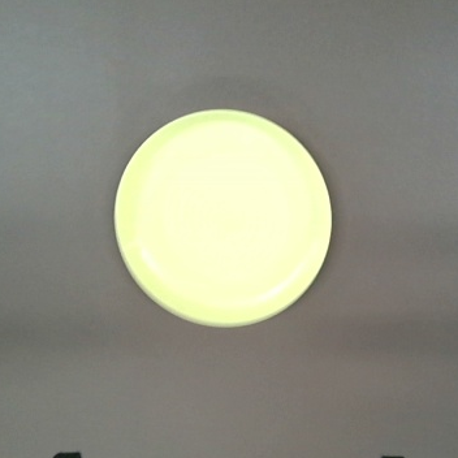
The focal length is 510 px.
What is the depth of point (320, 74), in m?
0.416
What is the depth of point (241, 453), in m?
0.507
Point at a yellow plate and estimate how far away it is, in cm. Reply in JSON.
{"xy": [221, 212], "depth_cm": 44.4}
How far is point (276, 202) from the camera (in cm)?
44.1
